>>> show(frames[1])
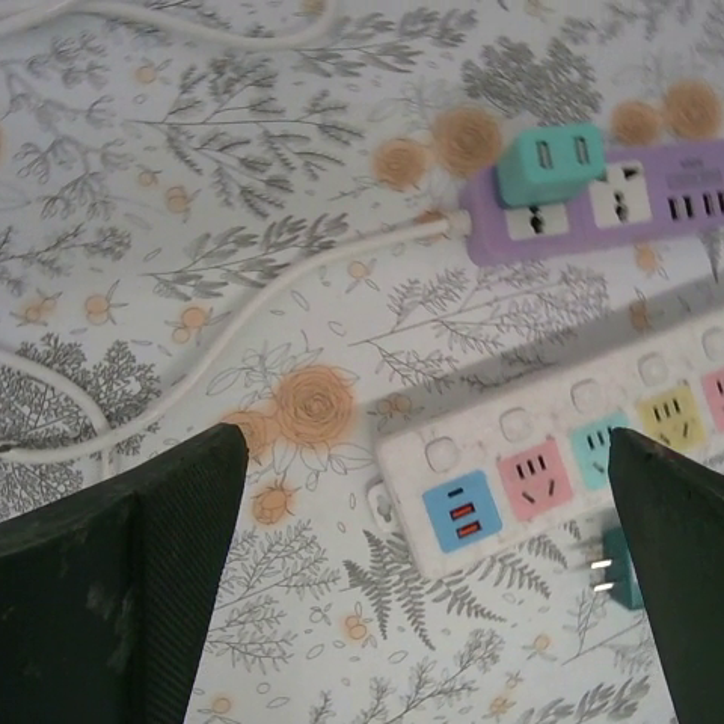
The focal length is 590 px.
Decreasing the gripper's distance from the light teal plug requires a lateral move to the right.
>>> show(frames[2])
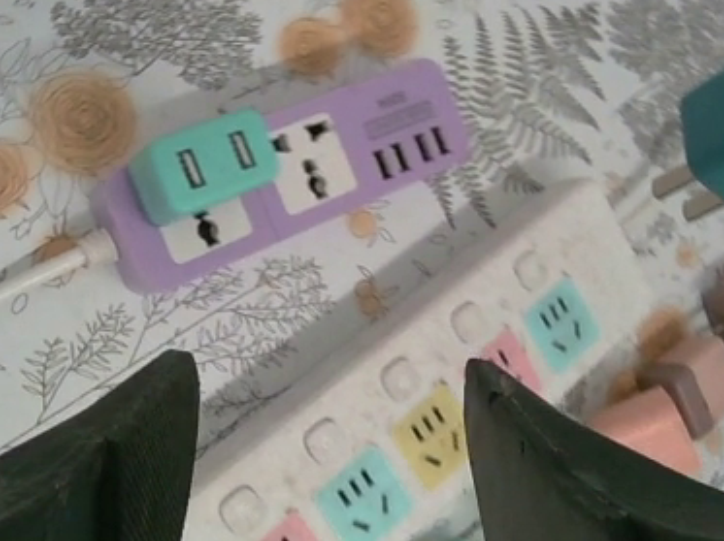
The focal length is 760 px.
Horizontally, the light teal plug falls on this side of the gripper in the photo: left
